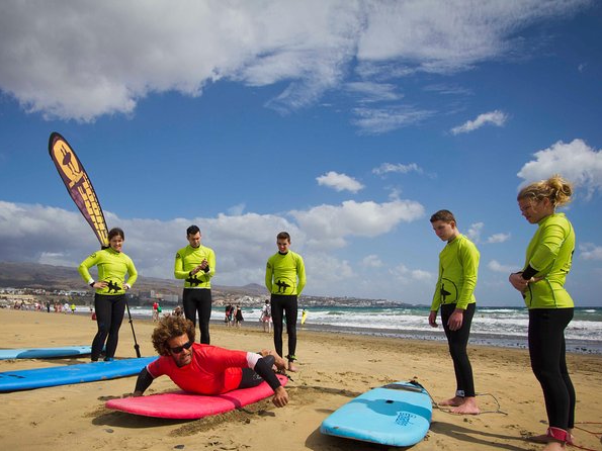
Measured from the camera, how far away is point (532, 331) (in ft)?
10.1

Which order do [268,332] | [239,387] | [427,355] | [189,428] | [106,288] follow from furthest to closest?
[268,332]
[427,355]
[106,288]
[239,387]
[189,428]

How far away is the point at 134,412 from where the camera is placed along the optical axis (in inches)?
120

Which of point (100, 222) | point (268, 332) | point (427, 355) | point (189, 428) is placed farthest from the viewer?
point (268, 332)

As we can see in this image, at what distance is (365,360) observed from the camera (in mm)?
8214

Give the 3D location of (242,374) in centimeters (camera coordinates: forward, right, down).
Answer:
(389, -57, 144)

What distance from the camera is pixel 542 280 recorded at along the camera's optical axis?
305 cm

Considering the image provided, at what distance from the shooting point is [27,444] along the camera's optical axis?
2738 mm

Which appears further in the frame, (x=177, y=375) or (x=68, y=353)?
(x=68, y=353)

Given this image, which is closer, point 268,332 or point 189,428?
point 189,428

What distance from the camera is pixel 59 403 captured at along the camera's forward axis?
3774 millimetres

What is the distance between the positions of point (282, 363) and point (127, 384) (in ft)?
6.84

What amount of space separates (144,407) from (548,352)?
303cm

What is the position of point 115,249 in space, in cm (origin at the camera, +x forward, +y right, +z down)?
(593, -274, 36)

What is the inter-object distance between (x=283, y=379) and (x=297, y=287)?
1.94 meters

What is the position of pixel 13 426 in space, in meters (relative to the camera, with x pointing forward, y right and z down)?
(3.11, -2.25, 1.57)

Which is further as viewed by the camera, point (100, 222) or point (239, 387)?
point (100, 222)

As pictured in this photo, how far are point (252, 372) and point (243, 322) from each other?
30332mm

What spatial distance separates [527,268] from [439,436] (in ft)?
4.76

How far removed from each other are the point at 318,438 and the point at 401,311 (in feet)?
194

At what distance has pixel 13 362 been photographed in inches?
237

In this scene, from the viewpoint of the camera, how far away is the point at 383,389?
4136 millimetres

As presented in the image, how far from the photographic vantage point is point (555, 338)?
9.75 ft
